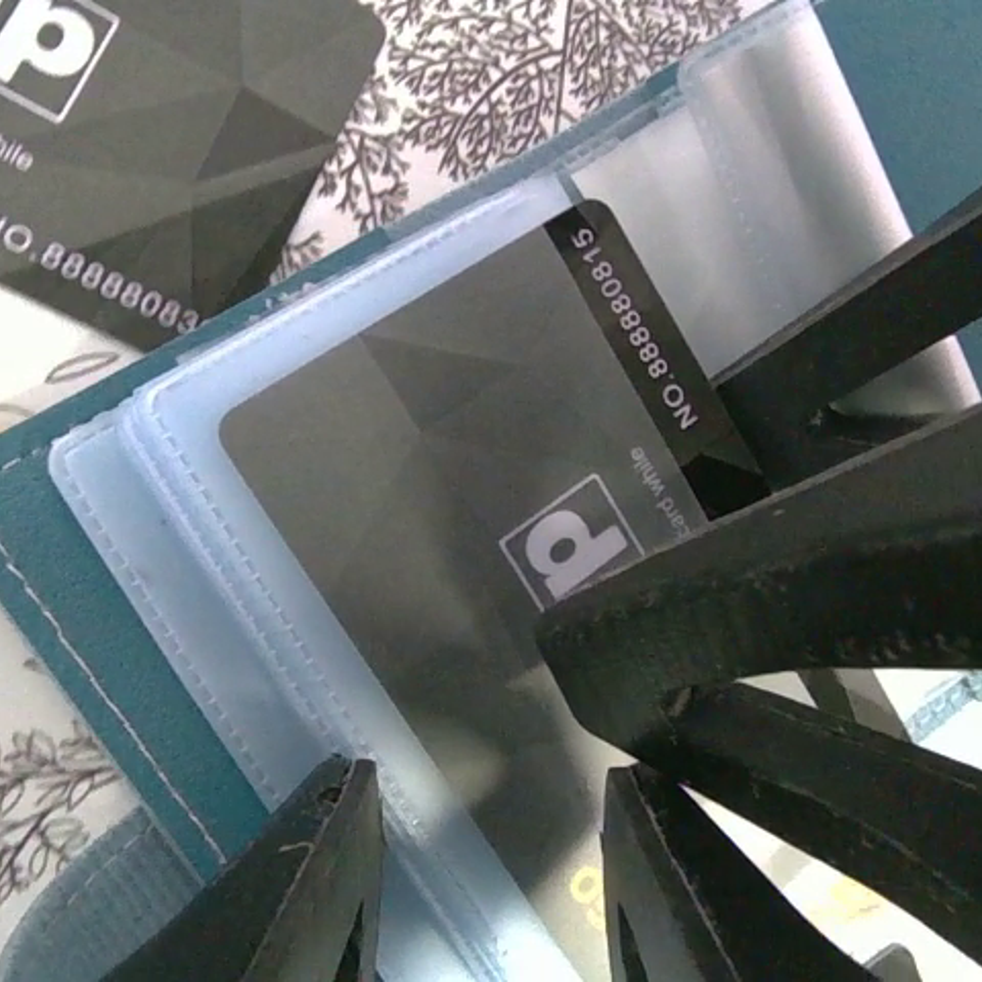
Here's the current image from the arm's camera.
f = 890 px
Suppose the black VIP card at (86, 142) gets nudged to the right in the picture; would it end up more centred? Yes.
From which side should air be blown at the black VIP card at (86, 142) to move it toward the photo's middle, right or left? Left.
